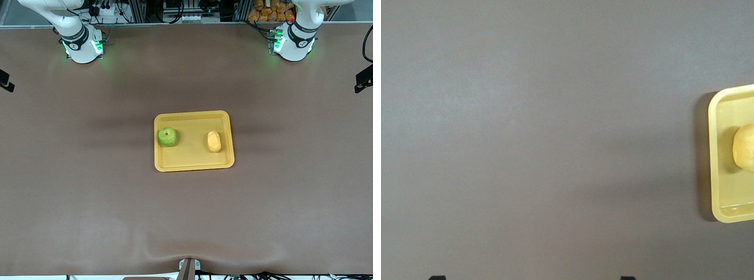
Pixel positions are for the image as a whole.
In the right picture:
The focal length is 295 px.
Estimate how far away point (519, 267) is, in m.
0.644
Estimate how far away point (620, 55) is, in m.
0.543
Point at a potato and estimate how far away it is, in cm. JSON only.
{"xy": [752, 147], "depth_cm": 52.2}
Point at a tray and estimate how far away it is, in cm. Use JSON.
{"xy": [710, 167], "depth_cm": 56.8}
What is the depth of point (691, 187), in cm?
59.5
